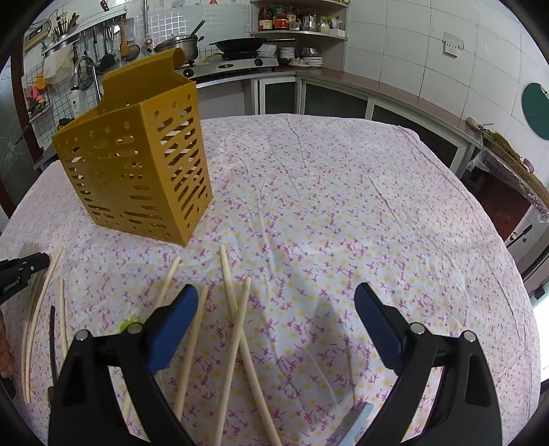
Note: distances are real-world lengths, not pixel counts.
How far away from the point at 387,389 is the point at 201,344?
136mm

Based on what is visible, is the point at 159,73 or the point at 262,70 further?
the point at 262,70

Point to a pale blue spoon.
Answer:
[353,422]

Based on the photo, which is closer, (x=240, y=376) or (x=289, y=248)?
(x=240, y=376)

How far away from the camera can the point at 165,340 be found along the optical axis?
71 mm

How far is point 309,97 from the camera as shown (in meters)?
1.143

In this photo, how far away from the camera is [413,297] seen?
0.472 ft

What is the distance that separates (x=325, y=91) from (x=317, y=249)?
1194mm

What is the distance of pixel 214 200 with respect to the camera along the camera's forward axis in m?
0.222

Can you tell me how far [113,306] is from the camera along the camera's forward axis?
13.3 cm

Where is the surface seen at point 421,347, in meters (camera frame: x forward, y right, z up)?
(0.055, 0.055, -0.046)

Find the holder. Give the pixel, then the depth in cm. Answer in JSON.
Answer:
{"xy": [137, 165], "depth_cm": 12.3}

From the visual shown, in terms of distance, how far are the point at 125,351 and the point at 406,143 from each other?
1.615 ft

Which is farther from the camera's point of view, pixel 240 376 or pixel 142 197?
pixel 142 197

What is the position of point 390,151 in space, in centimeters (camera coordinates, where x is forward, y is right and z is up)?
(31.5, 20.3, 13.0)

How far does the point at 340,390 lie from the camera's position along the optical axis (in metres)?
0.102

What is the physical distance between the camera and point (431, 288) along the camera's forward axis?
0.148 metres

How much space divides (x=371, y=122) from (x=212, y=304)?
0.480 metres

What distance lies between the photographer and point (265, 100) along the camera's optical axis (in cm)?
108.8
